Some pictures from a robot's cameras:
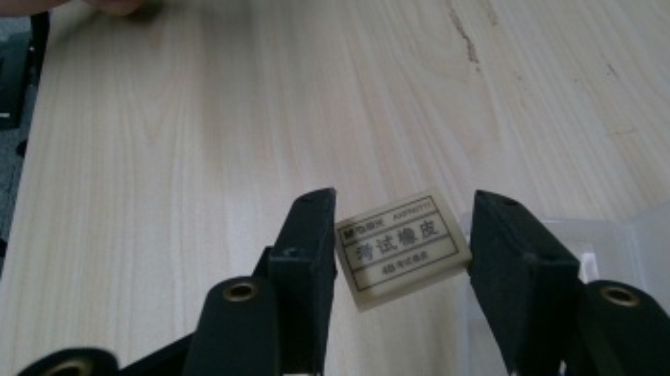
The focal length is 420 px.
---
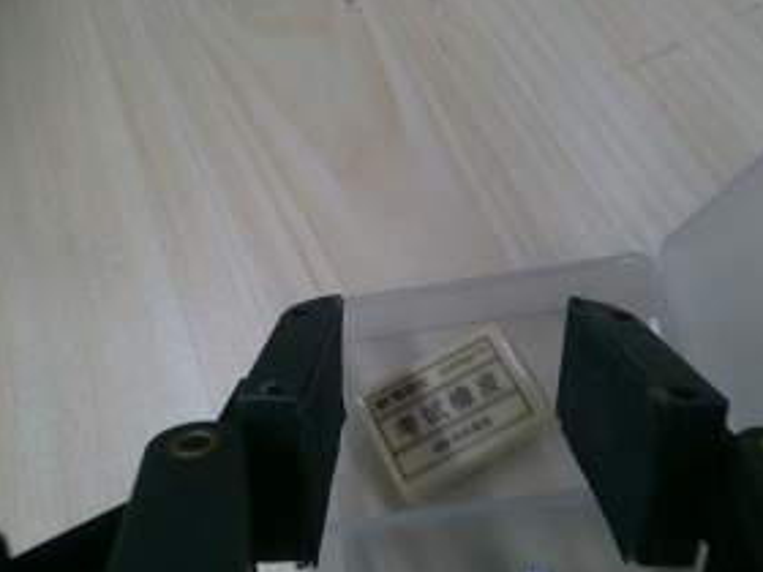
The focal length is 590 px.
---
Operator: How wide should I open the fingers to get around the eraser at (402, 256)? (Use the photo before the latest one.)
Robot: 18 millimeters.
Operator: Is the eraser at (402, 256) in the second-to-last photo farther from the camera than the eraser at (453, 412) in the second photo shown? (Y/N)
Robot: N.
